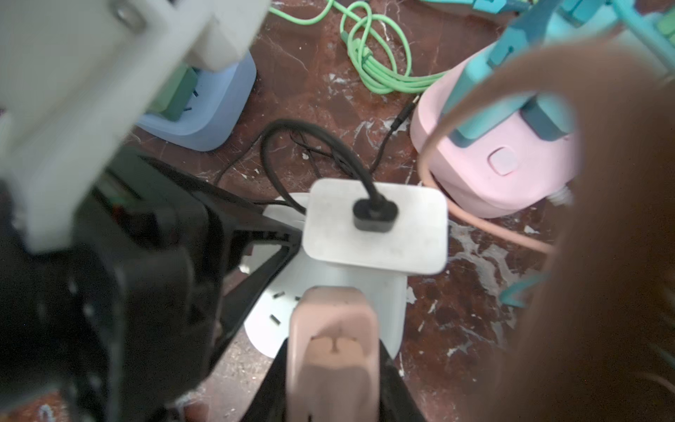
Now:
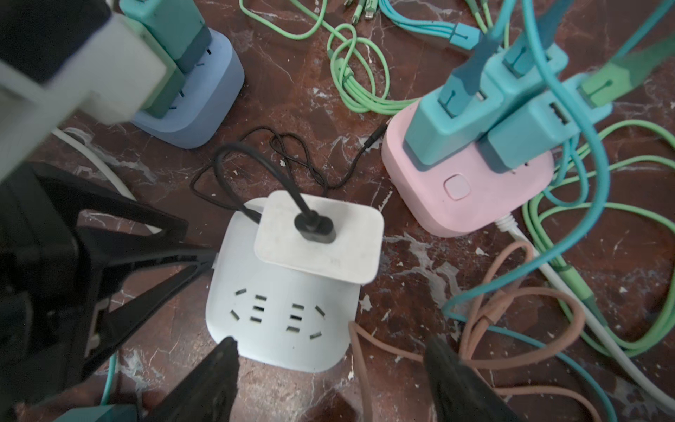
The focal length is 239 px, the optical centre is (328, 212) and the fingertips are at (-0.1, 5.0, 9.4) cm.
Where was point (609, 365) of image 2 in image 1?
out of view
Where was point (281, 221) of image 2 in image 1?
[329, 212]
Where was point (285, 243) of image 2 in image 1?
[337, 236]
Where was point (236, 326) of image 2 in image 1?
[278, 330]
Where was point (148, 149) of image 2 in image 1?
[165, 156]
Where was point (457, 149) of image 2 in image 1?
[502, 119]
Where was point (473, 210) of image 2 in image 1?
[524, 184]
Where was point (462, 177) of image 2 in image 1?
[508, 149]
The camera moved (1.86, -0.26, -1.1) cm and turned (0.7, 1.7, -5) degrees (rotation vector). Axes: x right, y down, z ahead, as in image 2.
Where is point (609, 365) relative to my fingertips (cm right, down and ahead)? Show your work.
Same point in image 1: out of view, so can't triangulate
Estimated depth: about 16.0 cm
Right of the camera: about 19.0 cm
Down from the camera: about 9.6 cm
From the fingertips = (right, down, depth) - fingertips = (19.0, 9.6, 16.0) - (-0.1, 5.0, 9.4) = (19.1, 4.6, 6.6) cm
Between the fingers? no
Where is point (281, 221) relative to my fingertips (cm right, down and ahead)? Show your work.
Same point in image 1: (329, 212)
Lens distortion: small
With the camera's turn undone = (329, 212) rotated by (-0.7, -1.7, 5) degrees = (322, 215)
Parallax in x = 322 - 281 = 41 px
Pixels from centre = 322 - 328 = -6 px
Depth = (focal length * move right - pixels from centre * move ahead) / parallax = (239 * 1.86 - (-6) * (-1.1)) / 41 = (444.54 - 6.6) / 41 = 437.94 / 41 = 10.7 cm
Right of the camera = (x - centre x) * depth / focal length = (281 - 328) * 10.7 / 239 = -2.1 cm
Down from the camera = (y - centre y) * depth / focal length = (221 - 212) * 10.7 / 239 = 0.4 cm
From the fingertips = (right, down, depth) - fingertips = (-2.1, 0.4, 10.7) - (-0.1, 5.0, 9.4) = (-2.0, -4.6, 1.3) cm
Between the fingers? no
